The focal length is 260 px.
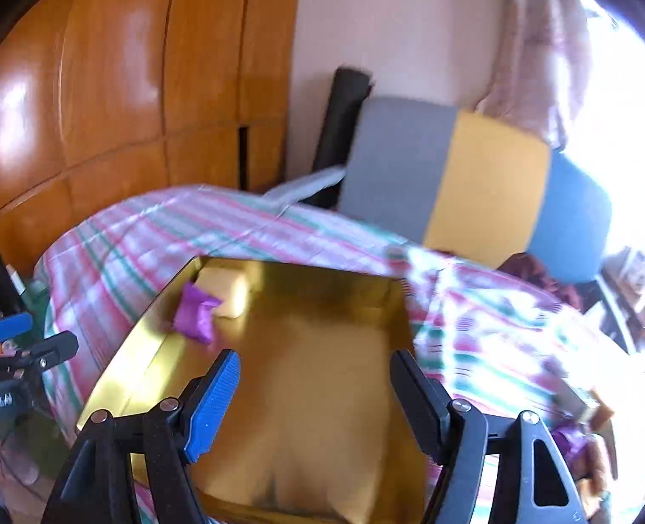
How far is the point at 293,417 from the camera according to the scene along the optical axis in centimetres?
20.7

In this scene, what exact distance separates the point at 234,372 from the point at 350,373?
18.3 centimetres

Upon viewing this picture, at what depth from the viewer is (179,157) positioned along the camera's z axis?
834mm

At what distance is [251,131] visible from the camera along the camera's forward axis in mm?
1093

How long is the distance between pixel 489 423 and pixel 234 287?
29.6 cm

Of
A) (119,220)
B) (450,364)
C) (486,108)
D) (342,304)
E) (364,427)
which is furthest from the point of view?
(486,108)

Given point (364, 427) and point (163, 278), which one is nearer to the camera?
point (364, 427)

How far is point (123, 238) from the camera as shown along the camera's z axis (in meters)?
0.44

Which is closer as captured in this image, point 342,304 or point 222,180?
point 342,304

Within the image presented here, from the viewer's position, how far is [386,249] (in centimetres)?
46.9

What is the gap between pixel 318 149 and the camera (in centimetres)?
110.3

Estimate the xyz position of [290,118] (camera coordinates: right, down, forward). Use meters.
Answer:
(-0.173, -0.813, 1.309)

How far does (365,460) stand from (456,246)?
0.85 m

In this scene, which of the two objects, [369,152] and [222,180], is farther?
[222,180]

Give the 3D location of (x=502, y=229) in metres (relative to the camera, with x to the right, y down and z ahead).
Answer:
(0.630, -0.125, 0.752)

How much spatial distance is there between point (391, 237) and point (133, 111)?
0.88 meters

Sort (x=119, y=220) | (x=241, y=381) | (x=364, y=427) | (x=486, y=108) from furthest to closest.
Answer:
1. (x=486, y=108)
2. (x=119, y=220)
3. (x=241, y=381)
4. (x=364, y=427)

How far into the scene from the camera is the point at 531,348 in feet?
0.95

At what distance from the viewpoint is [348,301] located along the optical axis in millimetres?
337

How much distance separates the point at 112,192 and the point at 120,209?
15.1 cm

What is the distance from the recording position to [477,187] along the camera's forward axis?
0.76 m

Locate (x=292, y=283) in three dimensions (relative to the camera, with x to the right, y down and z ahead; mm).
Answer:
(-40, 28, 338)
